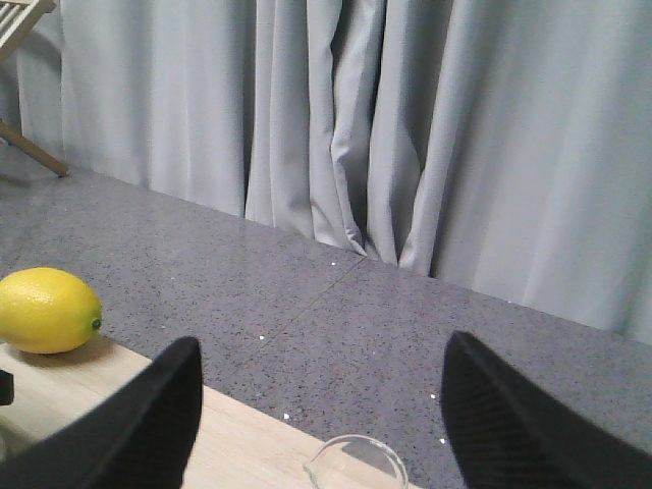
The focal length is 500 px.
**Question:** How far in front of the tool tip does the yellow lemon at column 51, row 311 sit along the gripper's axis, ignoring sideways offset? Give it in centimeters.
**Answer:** 22.3 cm

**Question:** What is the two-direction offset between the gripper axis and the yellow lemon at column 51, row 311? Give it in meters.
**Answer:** left: 0.197 m, down: 0.108 m

